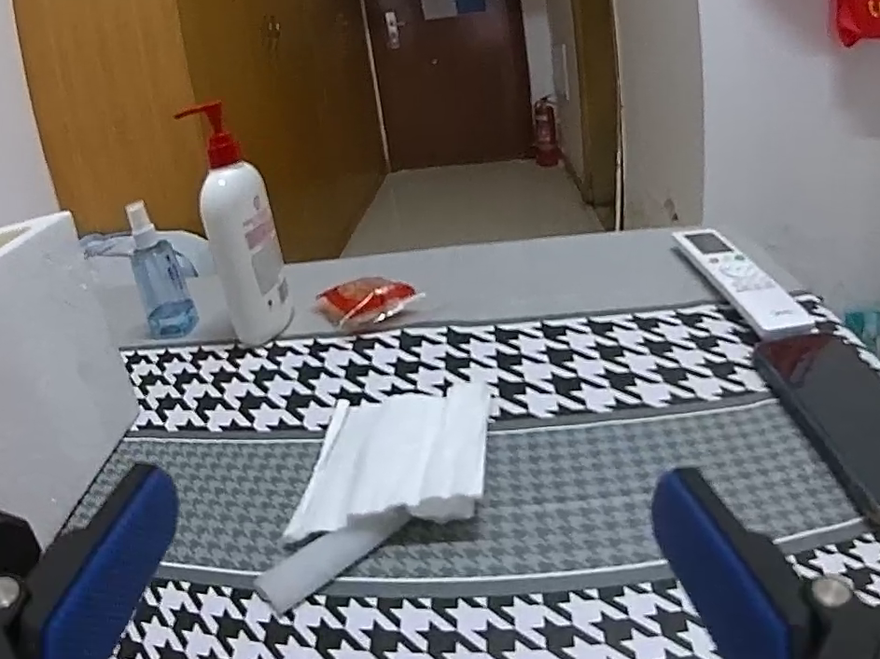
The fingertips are 13 centimetres off the table.
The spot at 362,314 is 2 centimetres above the table.
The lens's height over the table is 22 centimetres.
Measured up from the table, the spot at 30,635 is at 16 centimetres.
